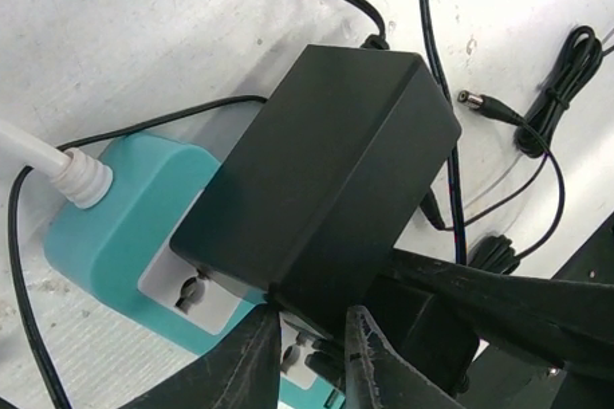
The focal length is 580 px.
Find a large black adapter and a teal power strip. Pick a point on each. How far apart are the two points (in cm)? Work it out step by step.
Large black adapter: at (299, 215), depth ≈ 13.3 cm
Teal power strip: at (106, 242), depth ≈ 14.6 cm
Difference across the image ≈ 5.0 cm
Depth difference = 14.6 - 13.3 = 1.3 cm
Straight-line distance = √(difference across the image² + depth difference²) = √(5.0² + 1.3²) = 5.2 cm
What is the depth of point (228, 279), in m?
0.14
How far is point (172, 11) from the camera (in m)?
0.17
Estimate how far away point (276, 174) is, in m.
0.14
